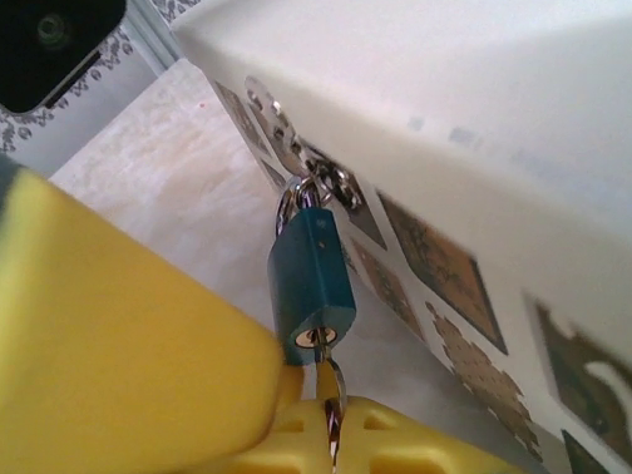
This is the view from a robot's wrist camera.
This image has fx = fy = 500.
Question: Camera-wise, the spot at 425,354 or the key at 326,373, which is closer?
Answer: The key at 326,373

Question: Which one's further back, the spot at 256,334 or the small blue padlock at 311,279?
Answer: The small blue padlock at 311,279

Question: What's the camera-distance offset of the spot at 55,55 beyond the spot at 418,430, in centimeters?
Answer: 4.3 centimeters

Question: I'm checking: the spot at 400,395 further than 6 centimeters from the camera?
Answer: Yes

Question: Find out if the spot at 67,64 is farther than 20 centimeters from the camera
Answer: No

Question: How much distance separates the camera from the spot at 53,221, in centimeters?
Answer: 5.0 centimeters

